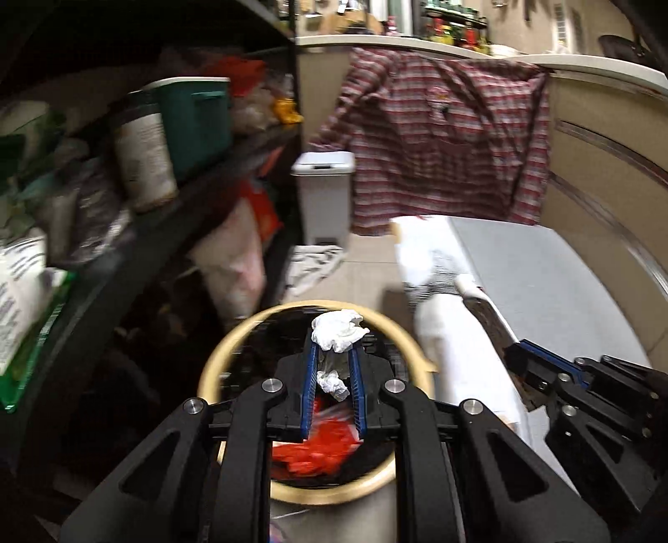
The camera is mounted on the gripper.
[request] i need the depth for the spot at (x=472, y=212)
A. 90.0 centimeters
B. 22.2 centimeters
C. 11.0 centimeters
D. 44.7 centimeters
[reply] A.
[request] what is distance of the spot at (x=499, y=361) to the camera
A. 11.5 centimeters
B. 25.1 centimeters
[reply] B.
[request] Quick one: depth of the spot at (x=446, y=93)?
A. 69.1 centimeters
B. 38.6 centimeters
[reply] A.
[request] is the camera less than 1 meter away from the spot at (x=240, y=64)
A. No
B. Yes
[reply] B.
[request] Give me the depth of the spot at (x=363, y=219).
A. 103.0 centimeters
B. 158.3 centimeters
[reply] A.
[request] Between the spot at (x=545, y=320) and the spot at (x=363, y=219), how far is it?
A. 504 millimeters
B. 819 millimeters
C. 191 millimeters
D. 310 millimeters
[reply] B.
